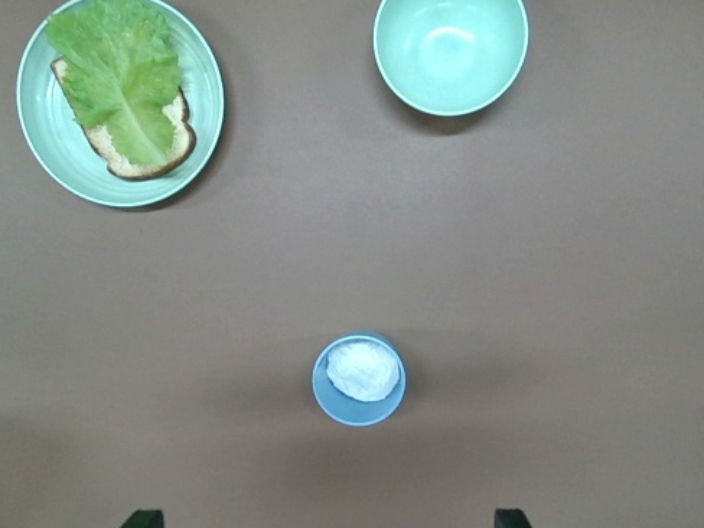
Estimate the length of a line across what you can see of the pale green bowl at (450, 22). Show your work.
Actual span ~ 13.5 cm
Opposite edges: (374, 37), (527, 37)
Span in pixels = 527 - 374 = 153 px
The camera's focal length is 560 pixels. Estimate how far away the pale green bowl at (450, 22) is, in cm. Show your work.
Distance from the camera = focal length * actual span / span in pixels = 560 * 13.5 / 153 = 49.4 cm
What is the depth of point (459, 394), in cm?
57.7
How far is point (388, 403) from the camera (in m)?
0.535
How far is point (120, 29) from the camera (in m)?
0.514
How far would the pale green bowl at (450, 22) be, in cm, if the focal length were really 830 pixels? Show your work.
Distance from the camera = focal length * actual span / span in pixels = 830 * 13.5 / 153 = 73.2 cm
